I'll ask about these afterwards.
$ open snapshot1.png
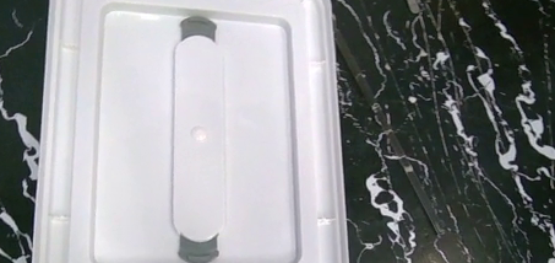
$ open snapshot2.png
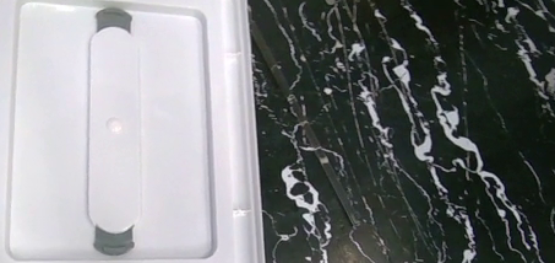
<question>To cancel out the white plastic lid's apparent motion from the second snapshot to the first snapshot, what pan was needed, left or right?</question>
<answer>right</answer>
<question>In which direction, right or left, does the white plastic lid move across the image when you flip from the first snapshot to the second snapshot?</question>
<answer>left</answer>
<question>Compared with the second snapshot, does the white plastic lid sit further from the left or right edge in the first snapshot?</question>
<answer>left</answer>
